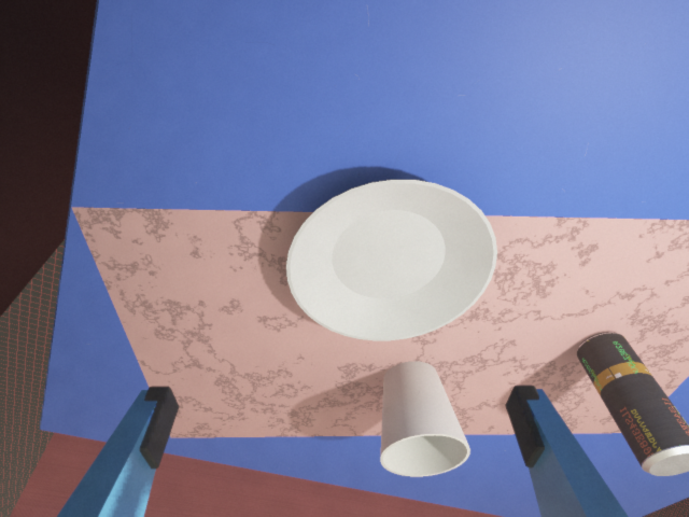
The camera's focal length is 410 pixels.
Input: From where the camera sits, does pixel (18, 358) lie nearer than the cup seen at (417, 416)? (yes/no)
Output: no
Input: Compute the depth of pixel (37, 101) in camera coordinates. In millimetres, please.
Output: 495
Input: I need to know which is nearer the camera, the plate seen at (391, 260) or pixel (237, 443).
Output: plate seen at (391, 260)
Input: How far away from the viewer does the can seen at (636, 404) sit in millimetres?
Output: 389
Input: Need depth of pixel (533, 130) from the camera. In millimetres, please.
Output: 306
